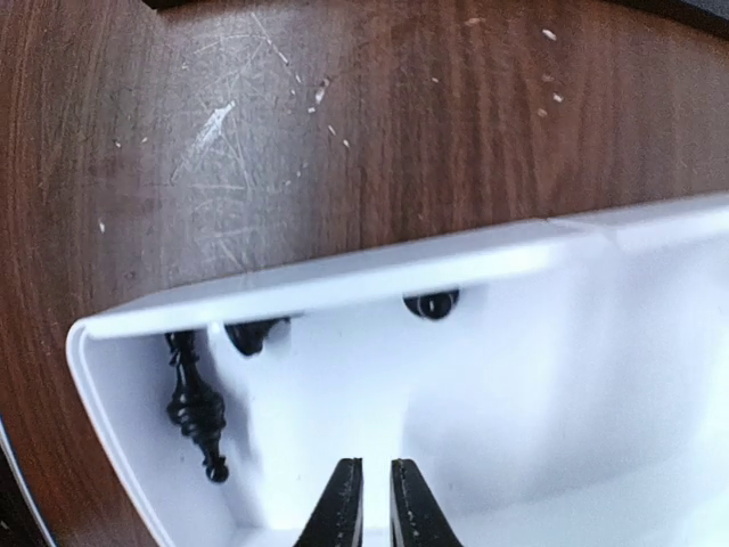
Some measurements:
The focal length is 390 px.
**How far off is point (411,488) from whoever took this picture? No need to be exact.**
7 cm

**What's the camera's distance to point (664,483)? No need to be exact.**
10 cm

**Work out how far point (476,174) is from the camera's viewpoint. No need to be exact.**
11 cm

**Give me the depth of point (420,207). No need to be exact.**
11 cm

**Let me know the depth of point (147,464). No need to be exact.**
9 cm

